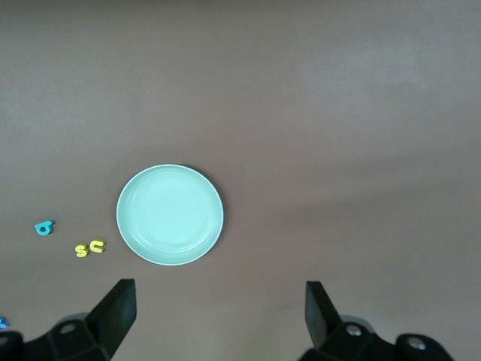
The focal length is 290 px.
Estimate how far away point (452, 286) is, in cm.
63.9
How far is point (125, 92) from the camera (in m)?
0.52
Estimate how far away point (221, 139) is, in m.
0.55
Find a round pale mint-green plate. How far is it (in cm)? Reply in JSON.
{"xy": [169, 206], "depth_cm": 56.4}
